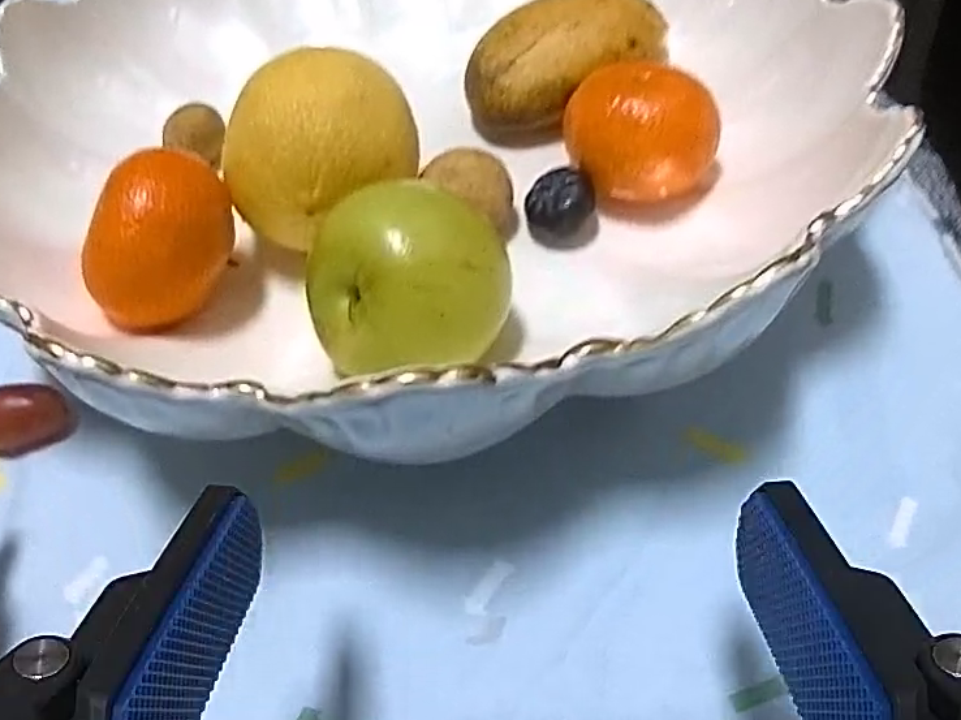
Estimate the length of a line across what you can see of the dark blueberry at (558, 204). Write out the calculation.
True span ≈ 2.2 cm
Edge pixels: (553, 170), (566, 247)
Span in pixels = sqrt((566 - 553)^2 + (247 - 170)^2) = 78 px
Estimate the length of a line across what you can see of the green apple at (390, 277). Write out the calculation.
True span ≈ 4.7 cm
Edge pixels: (304, 285), (511, 268)
Span in pixels = sqrt((511 - 304)^2 + (285 - 268)^2) = 208 px
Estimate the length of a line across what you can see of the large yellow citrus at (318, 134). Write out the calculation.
True span ≈ 5.2 cm
Edge pixels: (232, 198), (394, 80)
Span in pixels = sqrt((394 - 232)^2 + (198 - 80)^2) = 200 px
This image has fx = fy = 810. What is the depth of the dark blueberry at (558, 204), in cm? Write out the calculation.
Depth = focal length * true span / span in pixels = 810 * 2.2 / 78 = 22.8 cm
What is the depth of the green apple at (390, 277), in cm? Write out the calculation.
Depth = focal length * true span / span in pixels = 810 * 4.7 / 208 = 18.3 cm
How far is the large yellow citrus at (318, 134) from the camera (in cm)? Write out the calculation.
Depth = focal length * true span / span in pixels = 810 * 5.2 / 200 = 21.1 cm
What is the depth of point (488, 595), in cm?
16.5
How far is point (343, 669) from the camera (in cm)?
15.4
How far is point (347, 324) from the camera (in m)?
0.17
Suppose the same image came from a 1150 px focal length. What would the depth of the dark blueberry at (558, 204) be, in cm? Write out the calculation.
Depth = focal length * true span / span in pixels = 1150 * 2.2 / 78 = 32.4 cm
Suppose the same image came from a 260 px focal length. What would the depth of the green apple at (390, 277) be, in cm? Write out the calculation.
Depth = focal length * true span / span in pixels = 260 * 4.7 / 208 = 5.9 cm
